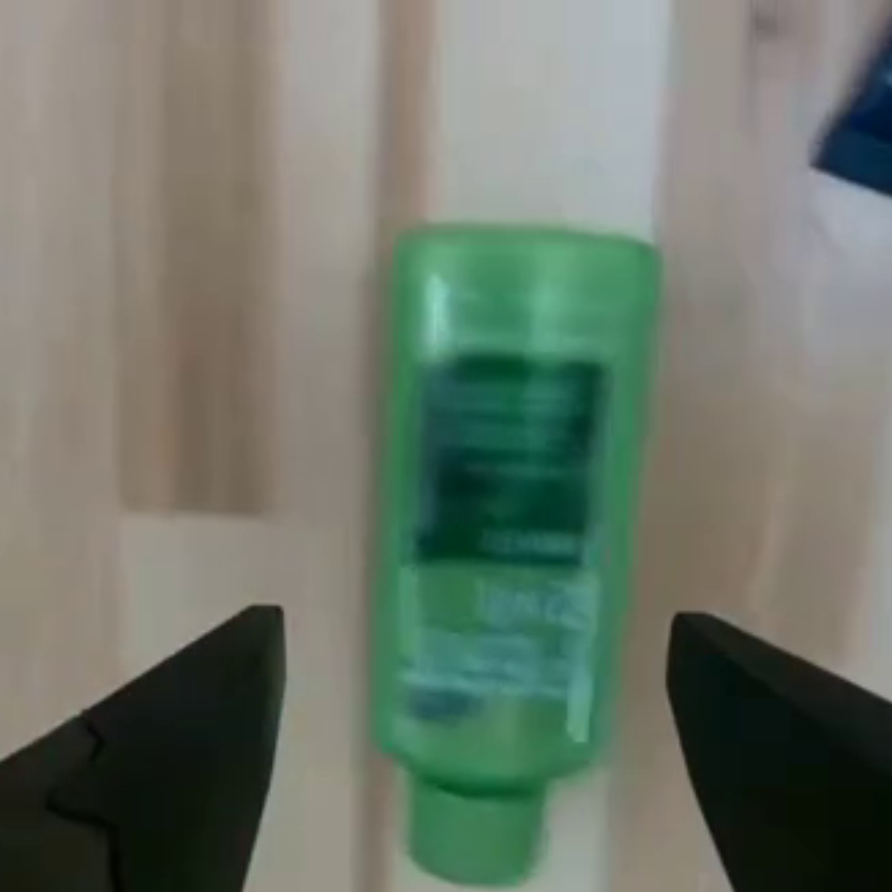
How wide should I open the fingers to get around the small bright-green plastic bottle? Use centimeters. 3.5 cm.
